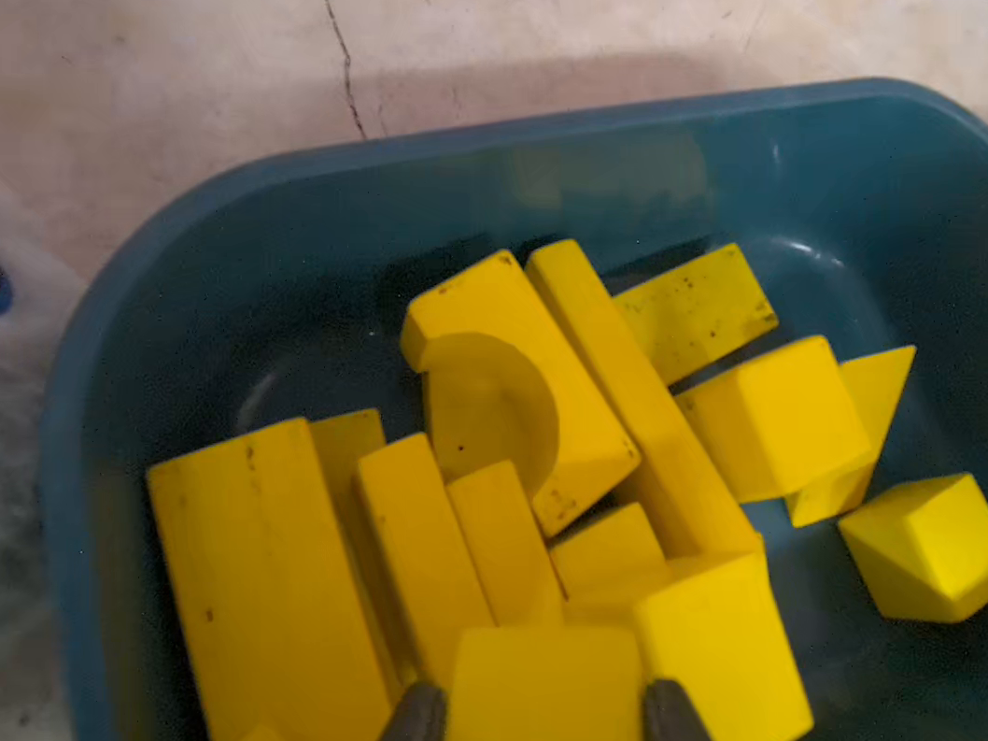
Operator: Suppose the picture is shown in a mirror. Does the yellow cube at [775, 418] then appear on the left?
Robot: yes
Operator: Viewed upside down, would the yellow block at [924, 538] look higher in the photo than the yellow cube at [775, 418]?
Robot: yes
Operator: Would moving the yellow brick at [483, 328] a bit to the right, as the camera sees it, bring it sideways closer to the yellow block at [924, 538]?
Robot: yes
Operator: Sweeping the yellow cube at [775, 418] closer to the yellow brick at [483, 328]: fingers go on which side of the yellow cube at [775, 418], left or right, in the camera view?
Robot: right
